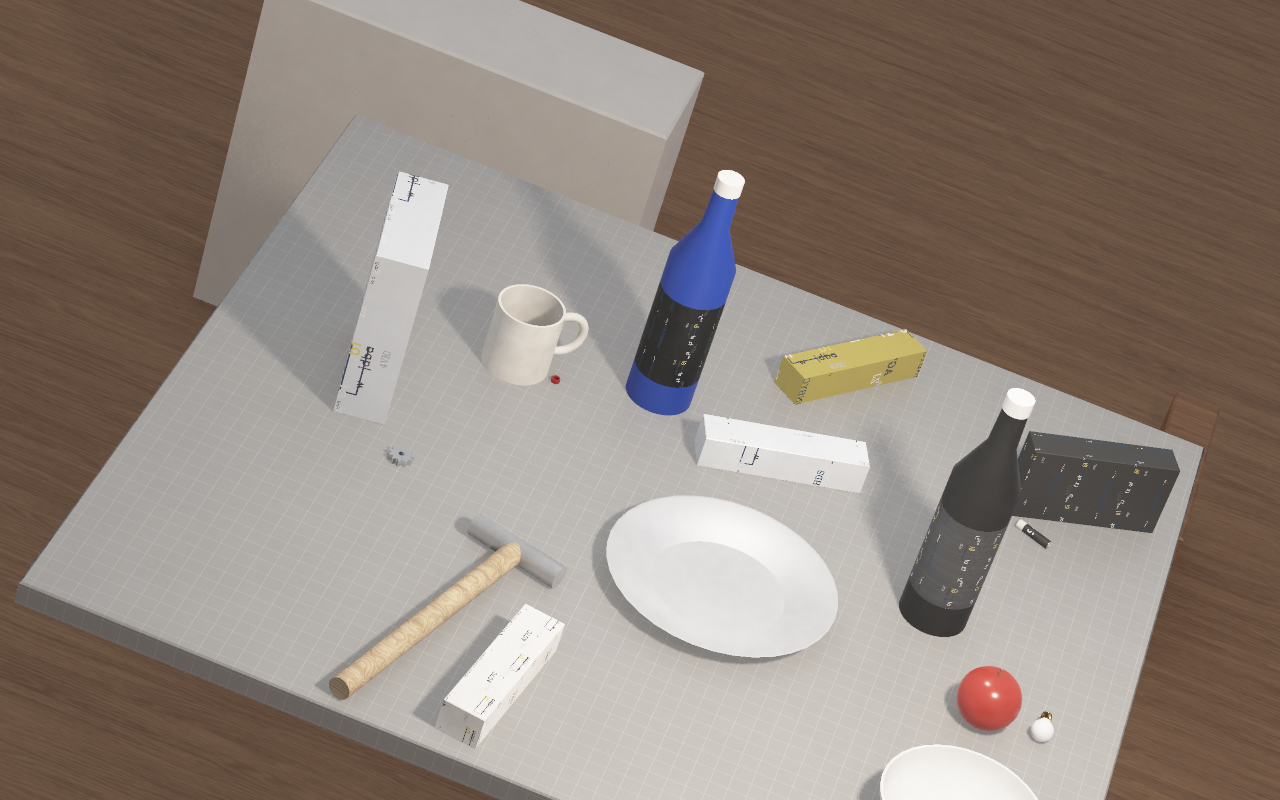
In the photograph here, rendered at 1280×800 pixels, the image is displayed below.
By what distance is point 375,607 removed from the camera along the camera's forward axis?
3.824 metres

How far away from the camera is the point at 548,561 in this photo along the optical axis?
3.911m

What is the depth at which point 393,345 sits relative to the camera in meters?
3.997

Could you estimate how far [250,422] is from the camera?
4.004 metres

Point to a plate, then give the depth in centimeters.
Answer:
[722,576], 400.3 centimeters

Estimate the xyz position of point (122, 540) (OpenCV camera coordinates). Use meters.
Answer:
(-0.521, 0.141, 3.803)

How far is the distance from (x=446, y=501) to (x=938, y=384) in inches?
27.42

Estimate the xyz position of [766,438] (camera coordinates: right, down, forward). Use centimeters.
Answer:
(13.9, 4.2, 415.5)

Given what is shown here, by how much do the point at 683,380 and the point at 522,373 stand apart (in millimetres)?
178

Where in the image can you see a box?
(850, 366)

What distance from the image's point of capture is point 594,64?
5.328 m

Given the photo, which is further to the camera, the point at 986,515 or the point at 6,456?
the point at 6,456

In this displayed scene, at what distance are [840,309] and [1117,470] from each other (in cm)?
43.2

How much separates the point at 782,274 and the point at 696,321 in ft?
6.384

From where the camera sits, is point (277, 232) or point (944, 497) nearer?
point (944, 497)

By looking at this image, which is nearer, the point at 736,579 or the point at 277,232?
the point at 736,579

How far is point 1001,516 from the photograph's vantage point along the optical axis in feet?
12.900

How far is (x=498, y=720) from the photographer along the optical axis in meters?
3.737

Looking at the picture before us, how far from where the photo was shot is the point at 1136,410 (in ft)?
19.767
